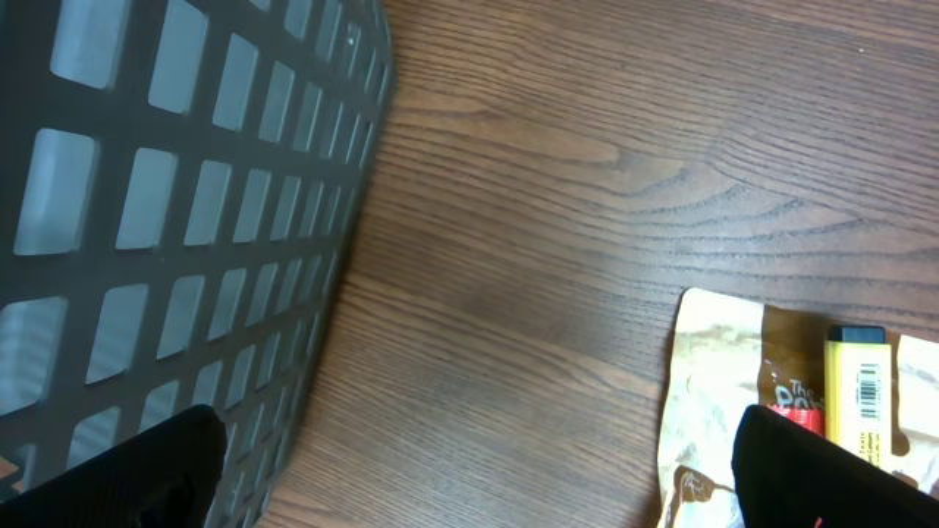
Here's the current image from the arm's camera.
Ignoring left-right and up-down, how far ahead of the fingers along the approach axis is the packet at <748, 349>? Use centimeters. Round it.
14 centimeters
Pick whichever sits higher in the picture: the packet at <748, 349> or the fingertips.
the packet at <748, 349>
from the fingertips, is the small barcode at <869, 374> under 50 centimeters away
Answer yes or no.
yes
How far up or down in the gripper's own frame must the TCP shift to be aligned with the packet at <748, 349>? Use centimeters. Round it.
down by 8 centimeters
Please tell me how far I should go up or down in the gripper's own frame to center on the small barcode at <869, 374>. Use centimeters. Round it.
down by 7 centimeters
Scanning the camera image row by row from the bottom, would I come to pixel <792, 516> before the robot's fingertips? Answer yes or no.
yes
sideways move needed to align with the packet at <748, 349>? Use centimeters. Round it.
right by 15 centimeters
